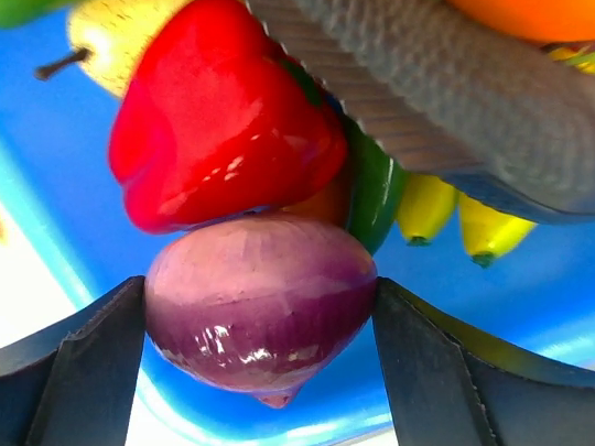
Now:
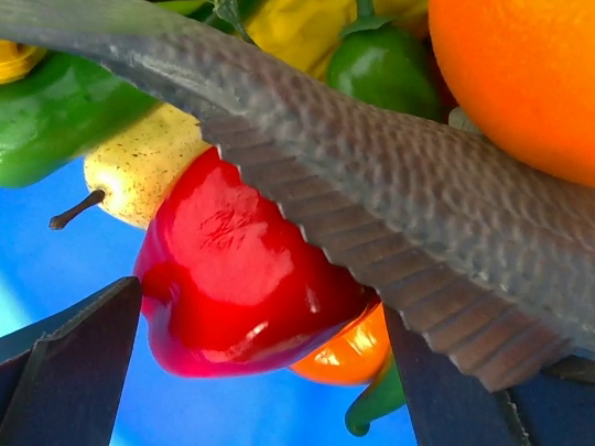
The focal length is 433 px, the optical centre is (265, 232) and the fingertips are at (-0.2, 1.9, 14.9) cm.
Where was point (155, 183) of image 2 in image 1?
[139, 47]
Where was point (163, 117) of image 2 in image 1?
out of view
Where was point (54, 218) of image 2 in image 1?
[39, 68]
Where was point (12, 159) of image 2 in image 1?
out of view
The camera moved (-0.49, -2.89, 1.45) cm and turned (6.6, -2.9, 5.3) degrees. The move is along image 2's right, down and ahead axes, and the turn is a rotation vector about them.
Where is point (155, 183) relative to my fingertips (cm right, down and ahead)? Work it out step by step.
Same point in image 1: (139, 47)
Lens distortion: small
With the camera's turn undone = (139, 47) rotated by (-6.6, 2.9, -5.3) degrees = (153, 116)
Disparity in y = 116 - 183 = -67 px
Pixels from centre = 116 - 232 = -116 px
Depth = (focal length * move down - pixels from centre * move ahead) / disparity = (433 * (-2.89) - (-116) * 1.45) / (-67) = (-1251.37 - (-168.2)) / (-67) = -1083.17 / (-67) = 16.2 cm
Right of the camera = (x - centre x) * depth / focal length = (155 - 265) * 16.2 / 433 = -4.1 cm
Down from the camera = (y - centre y) * depth / focal length = (183 - 232) * 16.2 / 433 = -1.8 cm
Offset = (right, down, depth) - fingertips = (-4.1, -1.8, 16.2) - (-0.2, 1.9, 14.9) = (-3.9, -3.7, 1.3) cm
Between the fingers? no
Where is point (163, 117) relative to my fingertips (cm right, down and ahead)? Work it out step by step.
Same point in image 1: out of view, so can't triangulate
Depth by eye ~ 15.7 cm
Right of the camera = (x - centre x) * depth / focal length = (163 - 265) * 15.7 / 433 = -3.7 cm
Down from the camera = (y - centre y) * depth / focal length = (117 - 232) * 15.7 / 433 = -4.2 cm
Offset = (right, down, depth) - fingertips = (-3.7, -4.2, 15.7) - (-0.2, 1.9, 14.9) = (-3.5, -6.1, 0.8) cm
Between the fingers? no
